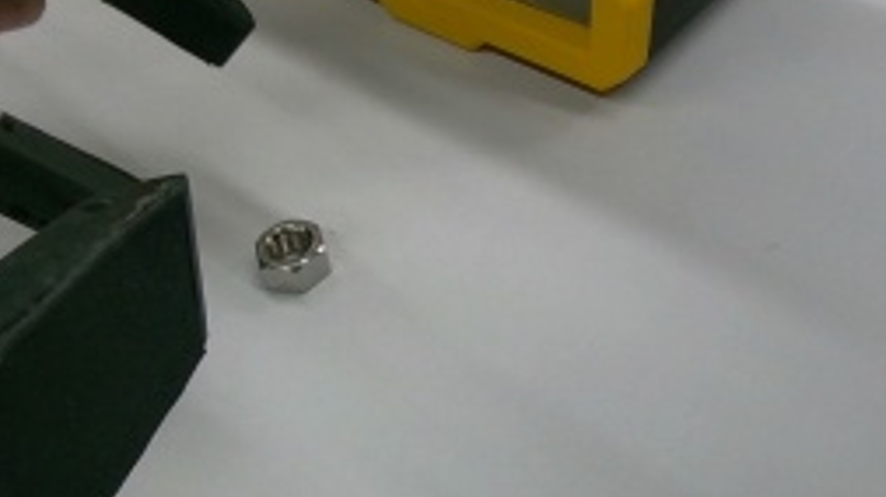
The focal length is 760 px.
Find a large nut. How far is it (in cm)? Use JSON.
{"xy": [292, 246], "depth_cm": 24.1}
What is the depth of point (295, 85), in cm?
31.9
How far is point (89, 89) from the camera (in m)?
0.321
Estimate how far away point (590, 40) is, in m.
0.289
